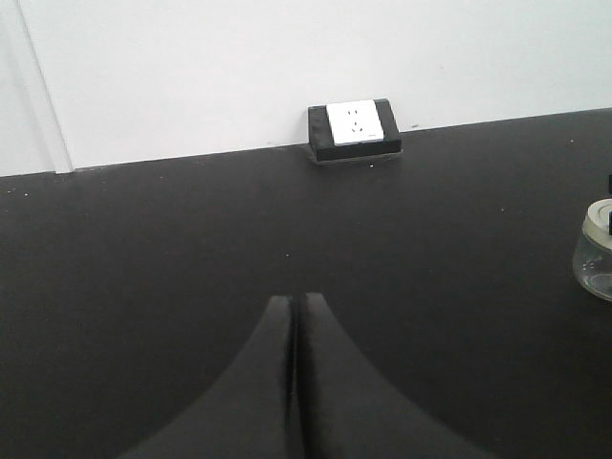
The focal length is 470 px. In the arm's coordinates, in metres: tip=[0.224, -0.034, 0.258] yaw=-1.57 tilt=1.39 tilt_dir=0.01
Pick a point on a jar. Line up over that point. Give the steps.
Jar: pixel (595, 254)
Going straight down, the gripper lands: below the image
Offset right in the image ~ 0.271 m
Offset up in the image ~ 0.265 m
Image right, in the arm's axes = (cos(yaw), sin(yaw)) = (cos(-1.57), sin(-1.57)) = (0.001, -1.000)
Image up, in the arm's axes = (-sin(yaw), cos(yaw)) = (1.000, 0.001)
Move = offset right * image right + offset up * image up = 0.271 * (0.001, -1.000) + 0.265 * (1.000, 0.001) = (0.265, -0.271) m
Target = tip + move = (0.224, -0.034) + (0.265, -0.271) = (0.489, -0.305) m
Length of the move = sqrt(0.265**2 + (-0.271)**2) = 0.379 m
Lined up before moving (within 0.02 m)? 0.379 >= 0.02, so no
